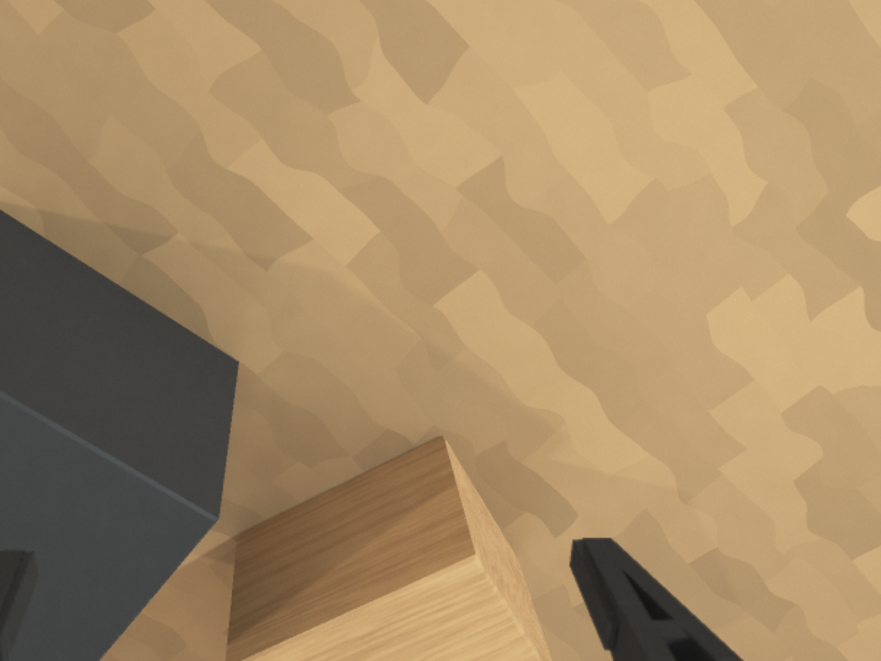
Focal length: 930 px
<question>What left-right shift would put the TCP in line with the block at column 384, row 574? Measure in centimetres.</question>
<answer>right by 2.3</answer>
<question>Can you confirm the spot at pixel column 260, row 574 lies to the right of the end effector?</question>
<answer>no</answer>
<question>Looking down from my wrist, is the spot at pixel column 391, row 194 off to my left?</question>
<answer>no</answer>
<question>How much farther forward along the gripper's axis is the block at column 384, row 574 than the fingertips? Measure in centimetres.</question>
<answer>10.6</answer>
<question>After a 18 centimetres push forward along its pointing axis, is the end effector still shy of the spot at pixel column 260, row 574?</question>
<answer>no</answer>
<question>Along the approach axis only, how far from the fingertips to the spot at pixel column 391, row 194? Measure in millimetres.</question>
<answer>158</answer>
